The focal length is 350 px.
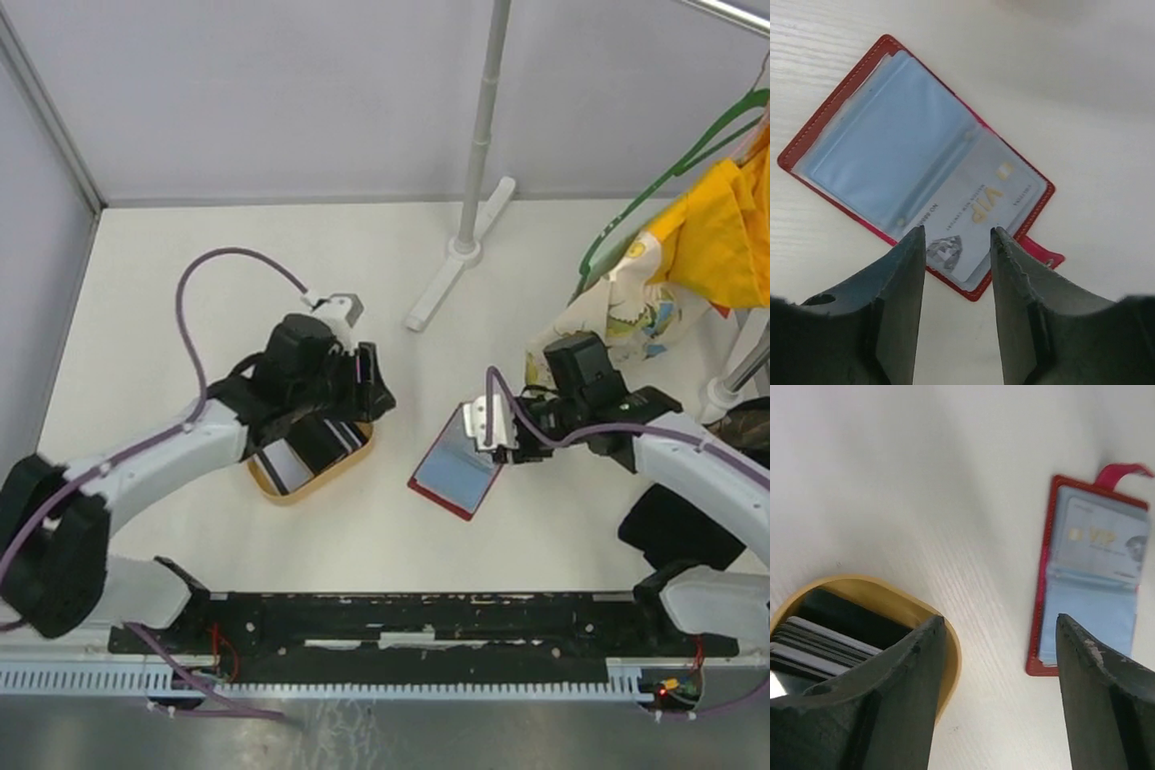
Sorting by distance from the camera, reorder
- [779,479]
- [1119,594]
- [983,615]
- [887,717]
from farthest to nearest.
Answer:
[1119,594], [983,615], [779,479], [887,717]

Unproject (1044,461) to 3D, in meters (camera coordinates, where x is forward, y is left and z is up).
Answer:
(0.260, -0.063, 0.089)

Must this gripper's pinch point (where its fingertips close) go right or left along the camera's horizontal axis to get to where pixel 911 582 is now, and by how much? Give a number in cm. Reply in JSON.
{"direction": "left", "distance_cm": 4.9}

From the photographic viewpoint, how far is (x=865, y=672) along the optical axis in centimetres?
8.9

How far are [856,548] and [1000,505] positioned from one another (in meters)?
0.10

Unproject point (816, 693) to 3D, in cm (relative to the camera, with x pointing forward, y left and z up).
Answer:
(7.4, 2.9, -2.3)

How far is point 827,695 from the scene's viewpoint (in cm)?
7.2

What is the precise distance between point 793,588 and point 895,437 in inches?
4.36

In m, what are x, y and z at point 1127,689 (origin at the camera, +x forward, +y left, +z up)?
(0.067, -0.034, -0.023)

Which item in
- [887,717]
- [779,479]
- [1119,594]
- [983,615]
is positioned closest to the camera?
[887,717]

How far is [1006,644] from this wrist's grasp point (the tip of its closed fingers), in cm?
11.6

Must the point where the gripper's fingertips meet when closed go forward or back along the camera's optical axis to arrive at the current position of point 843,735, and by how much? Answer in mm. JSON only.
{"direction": "back", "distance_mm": 94}

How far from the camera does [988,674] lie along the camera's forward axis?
0.26m

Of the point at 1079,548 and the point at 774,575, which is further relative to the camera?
the point at 1079,548

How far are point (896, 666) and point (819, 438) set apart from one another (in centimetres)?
17.3

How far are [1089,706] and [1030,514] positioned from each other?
0.639 ft

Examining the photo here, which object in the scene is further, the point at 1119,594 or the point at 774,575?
the point at 1119,594

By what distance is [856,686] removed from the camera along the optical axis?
78 millimetres

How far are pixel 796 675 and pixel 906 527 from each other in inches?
4.14

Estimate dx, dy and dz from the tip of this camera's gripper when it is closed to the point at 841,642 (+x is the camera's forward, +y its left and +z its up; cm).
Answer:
(5.0, 8.2, -1.7)

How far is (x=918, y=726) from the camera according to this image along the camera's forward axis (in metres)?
0.10

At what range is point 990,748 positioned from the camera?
10.20 inches

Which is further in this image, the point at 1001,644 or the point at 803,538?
the point at 1001,644

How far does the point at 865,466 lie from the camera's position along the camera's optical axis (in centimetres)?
22.1

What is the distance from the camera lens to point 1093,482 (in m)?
0.28

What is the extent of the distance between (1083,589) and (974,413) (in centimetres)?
15.4

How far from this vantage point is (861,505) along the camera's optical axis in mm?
222
